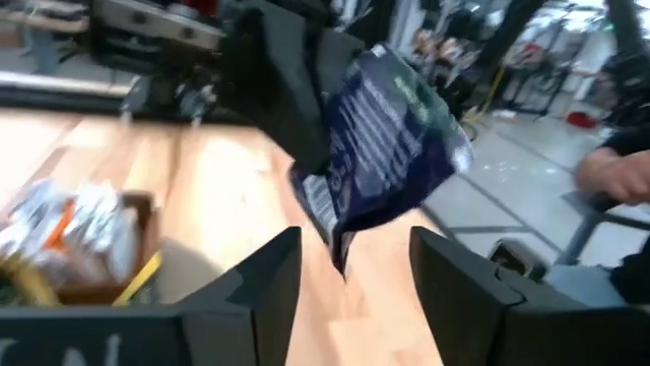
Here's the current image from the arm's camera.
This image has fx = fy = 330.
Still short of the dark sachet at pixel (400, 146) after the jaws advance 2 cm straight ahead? No
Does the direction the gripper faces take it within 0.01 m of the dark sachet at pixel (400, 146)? No
